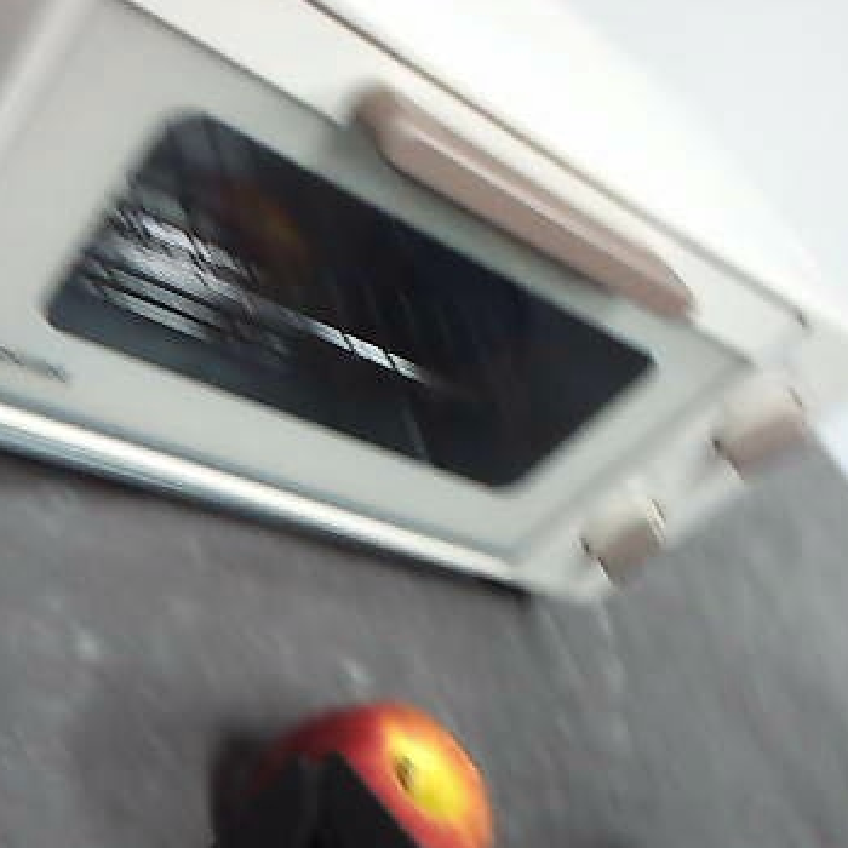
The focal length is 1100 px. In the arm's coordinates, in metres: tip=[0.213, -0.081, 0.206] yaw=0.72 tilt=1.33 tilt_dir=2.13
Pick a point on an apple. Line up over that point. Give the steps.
Apple: at (410, 786)
Spot straight below the gripper: below the image
Gap right in the image ≈ 0.118 m
Gap up in the image ≈ 0.139 m
Image right, in the arm's axes = (cos(yaw), sin(yaw)) = (cos(0.72), sin(0.72)) = (0.752, 0.659)
Image up, in the arm's axes = (-sin(yaw), cos(yaw)) = (-0.659, 0.752)
Move = gap right × image right + gap up × image up = 0.118 × (0.752, 0.659) + 0.139 × (-0.659, 0.752) = (-0.003, 0.182) m
New position = tip + move = (0.213, -0.081) + (-0.003, 0.182) = (0.210, 0.101) m
Distance to move = √((-0.003)² + 0.182²) = 0.182 m
Lined up before the move (within 0.02 m)? 0.182 ≥ 0.02, so no
